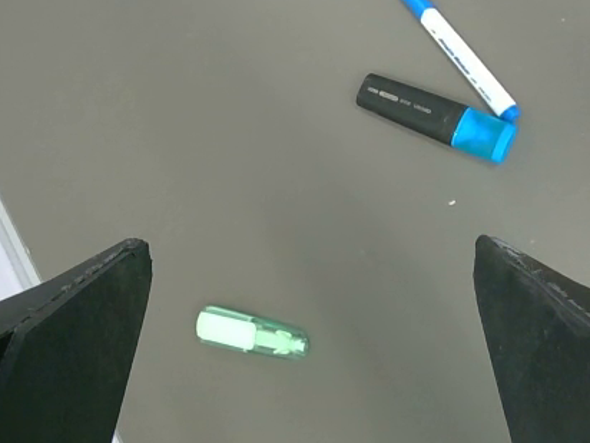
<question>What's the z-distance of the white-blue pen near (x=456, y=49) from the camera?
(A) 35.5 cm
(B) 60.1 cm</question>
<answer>A</answer>
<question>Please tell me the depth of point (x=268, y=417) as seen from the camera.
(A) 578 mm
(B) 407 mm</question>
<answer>B</answer>
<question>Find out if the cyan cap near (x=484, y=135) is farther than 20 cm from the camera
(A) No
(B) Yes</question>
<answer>B</answer>
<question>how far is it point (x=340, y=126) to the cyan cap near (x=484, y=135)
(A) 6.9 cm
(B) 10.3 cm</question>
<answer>B</answer>
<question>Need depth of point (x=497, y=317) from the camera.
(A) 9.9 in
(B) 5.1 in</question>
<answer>B</answer>
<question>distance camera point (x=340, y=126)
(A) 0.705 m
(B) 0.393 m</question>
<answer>B</answer>
